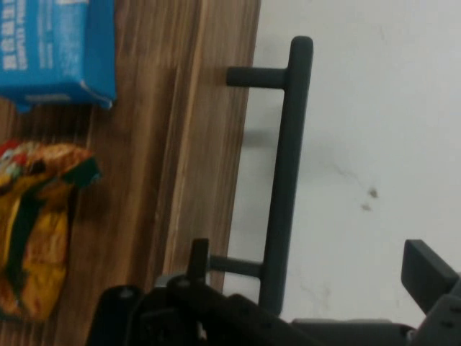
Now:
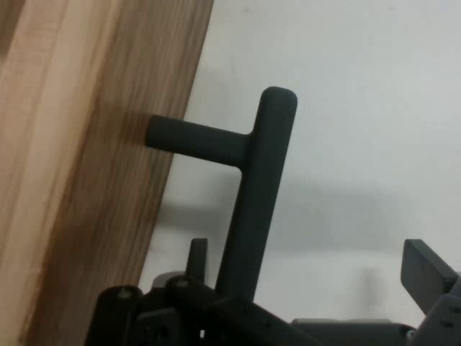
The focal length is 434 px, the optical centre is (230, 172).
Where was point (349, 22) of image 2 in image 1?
out of view
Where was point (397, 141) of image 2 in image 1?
out of view
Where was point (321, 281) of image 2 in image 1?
out of view
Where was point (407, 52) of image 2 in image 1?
out of view
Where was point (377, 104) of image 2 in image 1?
out of view
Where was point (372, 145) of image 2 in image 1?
out of view
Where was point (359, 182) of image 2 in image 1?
out of view
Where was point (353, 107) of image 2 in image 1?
out of view
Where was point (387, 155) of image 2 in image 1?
out of view
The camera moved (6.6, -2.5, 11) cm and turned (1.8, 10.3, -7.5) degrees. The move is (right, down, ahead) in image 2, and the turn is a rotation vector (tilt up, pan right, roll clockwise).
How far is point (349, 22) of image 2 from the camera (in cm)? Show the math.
In image 1: out of view, so can't triangulate
Depth ≈ 25.4 cm
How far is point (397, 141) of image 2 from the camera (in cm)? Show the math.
In image 1: out of view, so can't triangulate
Depth ≈ 24.0 cm
